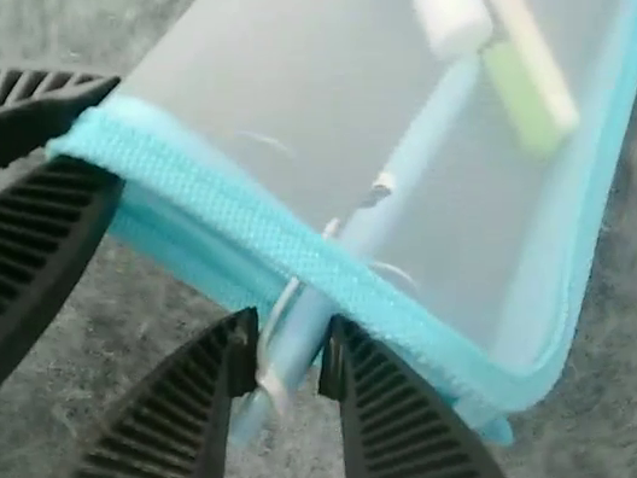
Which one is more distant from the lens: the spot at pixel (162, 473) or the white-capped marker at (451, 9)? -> the white-capped marker at (451, 9)
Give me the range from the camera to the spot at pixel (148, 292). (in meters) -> 0.207m
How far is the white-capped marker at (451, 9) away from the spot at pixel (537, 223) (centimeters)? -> 9.2cm
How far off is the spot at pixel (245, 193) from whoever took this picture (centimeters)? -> 12.8cm
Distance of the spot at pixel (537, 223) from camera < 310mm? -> yep
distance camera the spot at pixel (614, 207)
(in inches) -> 8.3in
